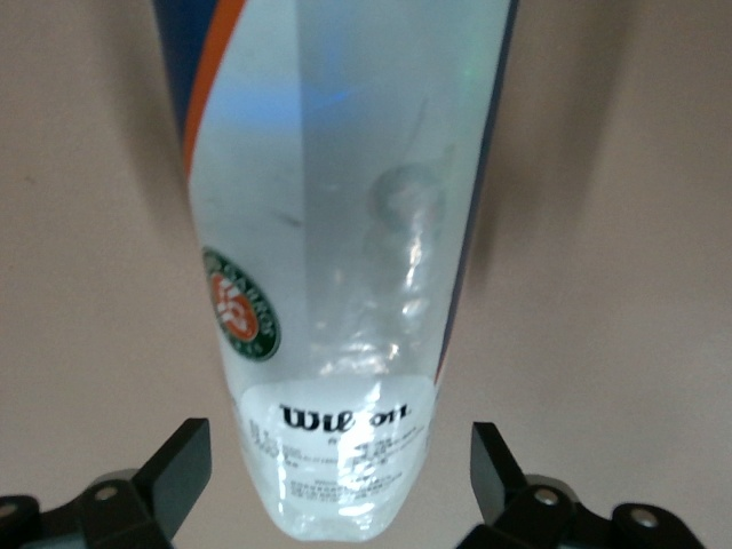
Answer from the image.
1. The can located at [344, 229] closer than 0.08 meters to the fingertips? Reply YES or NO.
NO.
